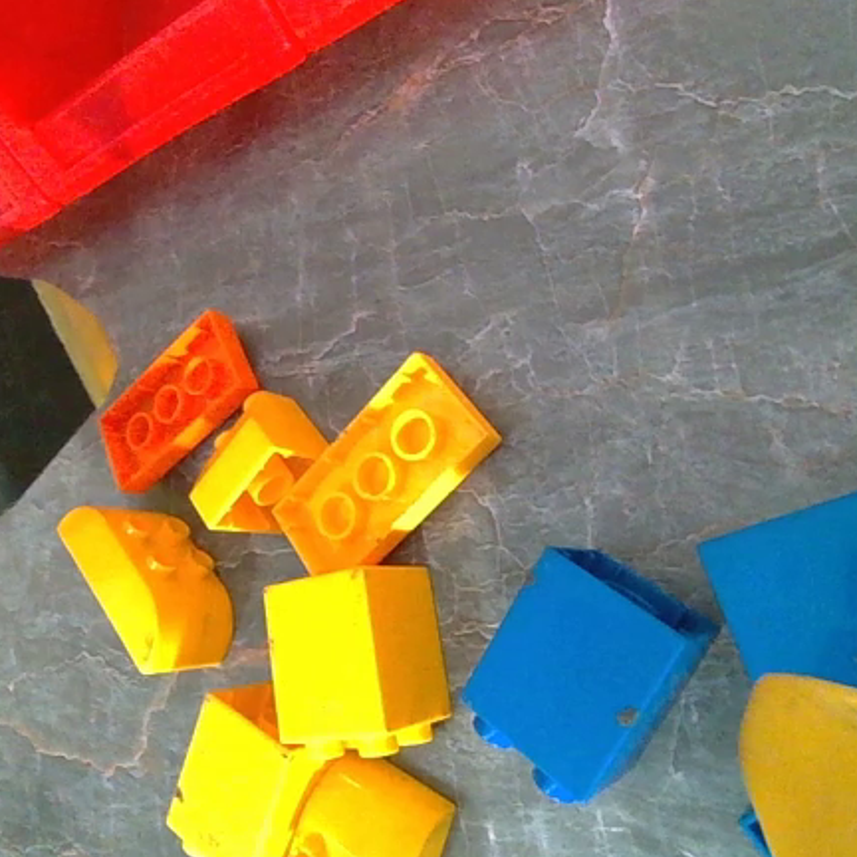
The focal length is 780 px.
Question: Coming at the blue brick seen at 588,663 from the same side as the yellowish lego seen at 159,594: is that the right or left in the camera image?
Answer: Left

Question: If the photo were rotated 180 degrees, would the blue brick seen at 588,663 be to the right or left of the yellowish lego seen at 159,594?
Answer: Left

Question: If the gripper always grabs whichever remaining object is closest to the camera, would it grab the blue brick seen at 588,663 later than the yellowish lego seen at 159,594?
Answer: No

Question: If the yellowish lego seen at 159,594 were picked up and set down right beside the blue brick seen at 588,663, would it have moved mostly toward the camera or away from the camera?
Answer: Toward the camera

